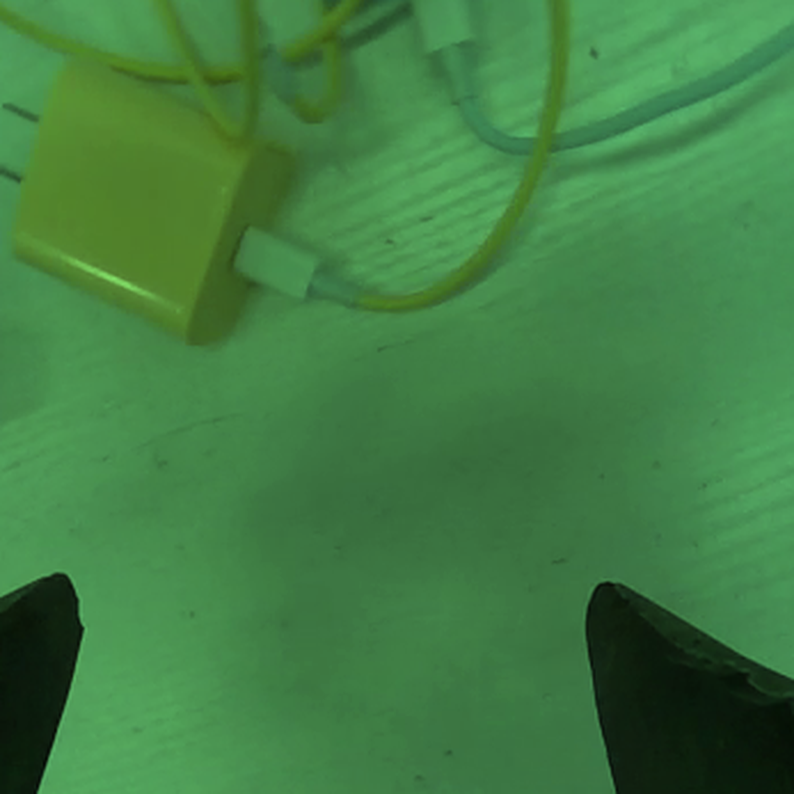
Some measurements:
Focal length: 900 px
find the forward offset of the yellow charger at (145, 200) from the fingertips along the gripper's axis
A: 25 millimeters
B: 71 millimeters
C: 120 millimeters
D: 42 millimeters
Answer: B
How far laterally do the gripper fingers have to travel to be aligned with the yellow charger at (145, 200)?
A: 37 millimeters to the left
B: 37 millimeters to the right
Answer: A
